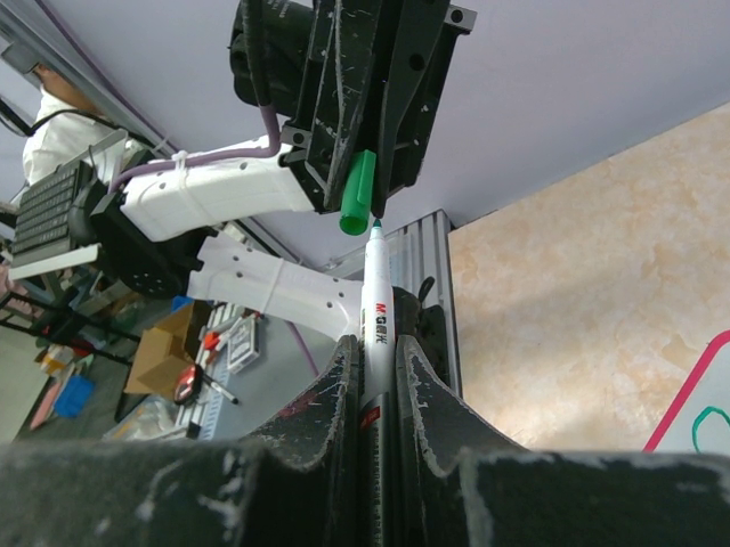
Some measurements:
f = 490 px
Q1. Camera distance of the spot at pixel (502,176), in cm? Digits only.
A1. 79.3

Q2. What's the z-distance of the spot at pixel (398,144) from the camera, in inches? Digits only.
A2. 9.9

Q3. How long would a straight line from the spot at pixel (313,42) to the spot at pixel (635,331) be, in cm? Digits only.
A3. 45.3

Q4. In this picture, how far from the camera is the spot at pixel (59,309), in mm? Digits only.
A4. 2851

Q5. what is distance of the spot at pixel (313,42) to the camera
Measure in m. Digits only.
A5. 0.244

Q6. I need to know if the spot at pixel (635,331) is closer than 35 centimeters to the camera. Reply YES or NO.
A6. NO

